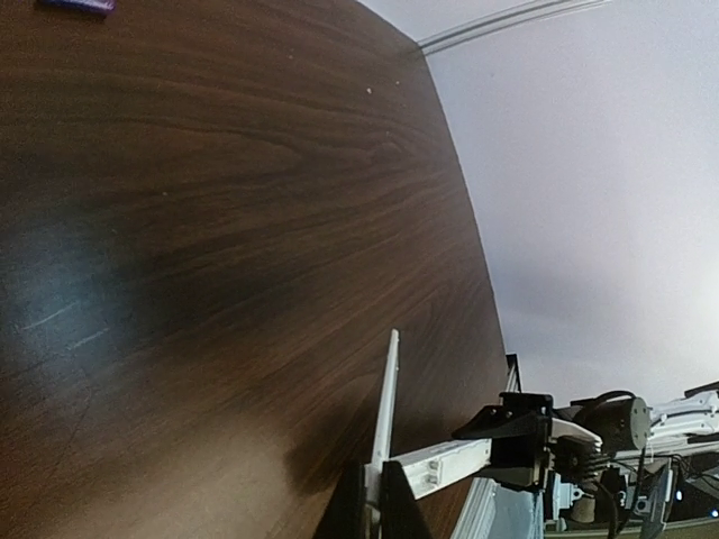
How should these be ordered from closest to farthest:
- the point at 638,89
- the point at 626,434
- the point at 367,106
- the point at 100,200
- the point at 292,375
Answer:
the point at 100,200
the point at 292,375
the point at 626,434
the point at 367,106
the point at 638,89

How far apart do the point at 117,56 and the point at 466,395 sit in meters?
0.53

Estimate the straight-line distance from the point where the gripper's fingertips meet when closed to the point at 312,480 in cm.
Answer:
15.6

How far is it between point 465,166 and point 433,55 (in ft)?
0.85

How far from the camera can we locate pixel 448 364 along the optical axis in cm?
45.8

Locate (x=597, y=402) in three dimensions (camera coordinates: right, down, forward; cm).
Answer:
(25.4, 13.6, 35.6)

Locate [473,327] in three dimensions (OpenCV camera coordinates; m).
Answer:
(0.163, 0.073, 0.576)

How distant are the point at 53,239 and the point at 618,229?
2.677 ft

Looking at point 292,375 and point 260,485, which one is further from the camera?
point 292,375

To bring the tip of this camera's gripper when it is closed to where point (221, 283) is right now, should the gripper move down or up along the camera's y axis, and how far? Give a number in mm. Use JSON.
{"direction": "up", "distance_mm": 51}

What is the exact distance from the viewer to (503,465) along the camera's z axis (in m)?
0.31

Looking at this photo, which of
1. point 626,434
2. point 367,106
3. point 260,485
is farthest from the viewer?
point 367,106

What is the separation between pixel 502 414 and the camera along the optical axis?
0.33 m

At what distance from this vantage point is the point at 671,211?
1.883 ft

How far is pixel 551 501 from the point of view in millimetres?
1196

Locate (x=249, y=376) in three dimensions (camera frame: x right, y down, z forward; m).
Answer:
(-0.067, 0.053, 0.199)

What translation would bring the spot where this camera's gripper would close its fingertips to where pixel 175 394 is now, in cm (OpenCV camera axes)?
(-9.3, 0.1, 6.5)

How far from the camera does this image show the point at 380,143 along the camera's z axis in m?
0.40

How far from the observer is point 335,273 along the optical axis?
0.938ft

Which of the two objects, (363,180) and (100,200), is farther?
(363,180)

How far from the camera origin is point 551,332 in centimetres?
75.7

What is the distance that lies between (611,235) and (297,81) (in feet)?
2.16

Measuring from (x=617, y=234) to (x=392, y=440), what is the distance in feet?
2.03

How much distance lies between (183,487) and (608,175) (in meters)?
0.79

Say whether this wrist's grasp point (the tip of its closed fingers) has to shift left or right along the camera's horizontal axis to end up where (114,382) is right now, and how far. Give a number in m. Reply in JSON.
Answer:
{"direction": "left", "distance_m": 0.110}

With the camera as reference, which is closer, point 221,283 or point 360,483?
point 360,483

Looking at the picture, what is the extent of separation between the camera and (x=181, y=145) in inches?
7.13
